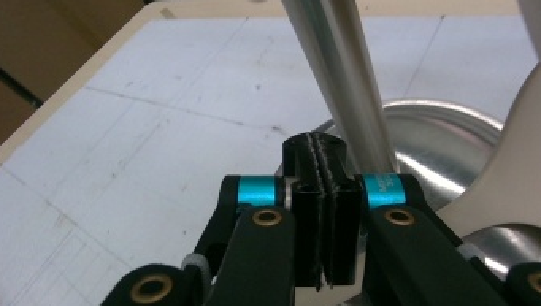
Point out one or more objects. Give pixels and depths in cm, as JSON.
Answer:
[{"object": "pole", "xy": [337, 62], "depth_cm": 10.2}]

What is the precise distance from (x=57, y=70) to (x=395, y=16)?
1803mm

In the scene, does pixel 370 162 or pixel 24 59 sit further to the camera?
pixel 24 59

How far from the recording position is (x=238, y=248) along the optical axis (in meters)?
0.062

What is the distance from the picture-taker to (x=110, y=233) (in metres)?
0.251

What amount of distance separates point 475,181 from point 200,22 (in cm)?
35.9

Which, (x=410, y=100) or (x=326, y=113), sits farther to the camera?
(x=326, y=113)

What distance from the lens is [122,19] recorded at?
1.808 metres

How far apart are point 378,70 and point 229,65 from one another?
14.3cm

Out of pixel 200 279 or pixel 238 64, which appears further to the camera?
pixel 238 64

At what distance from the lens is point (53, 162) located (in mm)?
348

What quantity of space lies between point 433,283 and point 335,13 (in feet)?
0.225

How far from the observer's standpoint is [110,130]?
34.1 cm

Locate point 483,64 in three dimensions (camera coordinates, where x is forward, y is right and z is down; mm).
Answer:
(205, 129, -54)

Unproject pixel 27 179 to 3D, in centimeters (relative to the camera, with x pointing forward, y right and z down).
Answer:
(34.9, -24.5, 2.7)

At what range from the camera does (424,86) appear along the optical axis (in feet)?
0.700

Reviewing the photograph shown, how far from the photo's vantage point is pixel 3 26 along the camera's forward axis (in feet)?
4.783

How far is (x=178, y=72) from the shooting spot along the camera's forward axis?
1.165 ft
